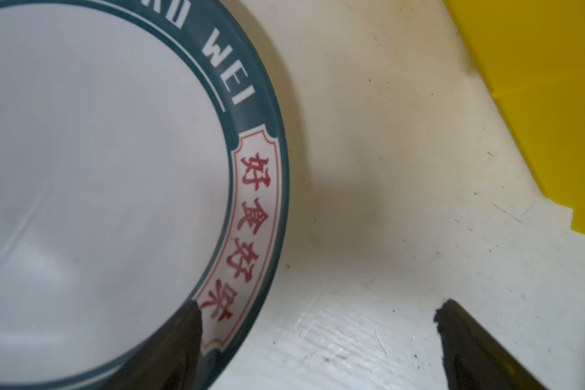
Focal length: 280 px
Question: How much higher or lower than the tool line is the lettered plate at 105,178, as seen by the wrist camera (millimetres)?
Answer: 28 mm up in the wrist view.

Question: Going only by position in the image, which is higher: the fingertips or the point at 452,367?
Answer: In the image, the fingertips appear higher than the point at 452,367.

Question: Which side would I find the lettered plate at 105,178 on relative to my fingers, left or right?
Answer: My answer: left.

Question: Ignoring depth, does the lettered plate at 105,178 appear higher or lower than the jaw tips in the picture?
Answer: The lettered plate at 105,178 is higher in the picture.

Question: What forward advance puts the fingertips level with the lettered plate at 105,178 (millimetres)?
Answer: It's 37 mm.

